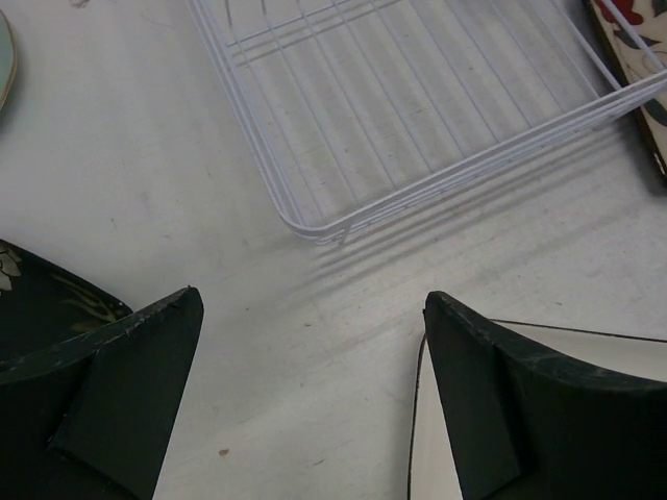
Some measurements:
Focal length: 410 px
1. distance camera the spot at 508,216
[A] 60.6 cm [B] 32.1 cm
B
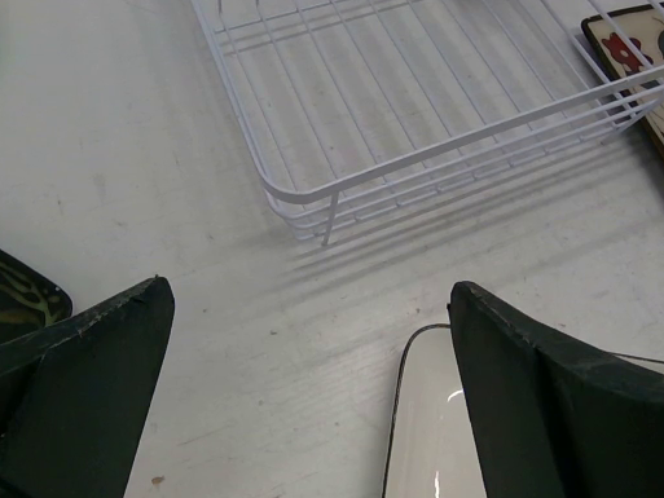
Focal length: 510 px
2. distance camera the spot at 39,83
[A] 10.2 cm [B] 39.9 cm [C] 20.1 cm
B
